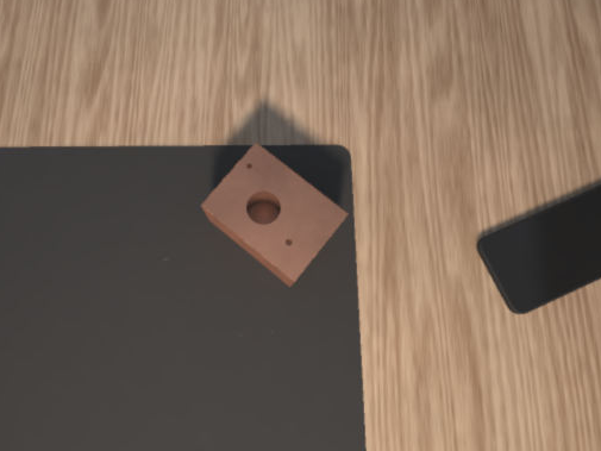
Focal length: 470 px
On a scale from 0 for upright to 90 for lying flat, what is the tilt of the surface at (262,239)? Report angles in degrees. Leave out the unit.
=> 90
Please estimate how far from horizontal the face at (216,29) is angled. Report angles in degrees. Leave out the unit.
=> 0
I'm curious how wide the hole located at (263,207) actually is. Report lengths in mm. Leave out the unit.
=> 25
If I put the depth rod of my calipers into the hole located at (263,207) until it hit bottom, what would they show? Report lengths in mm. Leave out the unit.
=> 36
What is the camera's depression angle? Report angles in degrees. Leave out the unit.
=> 78
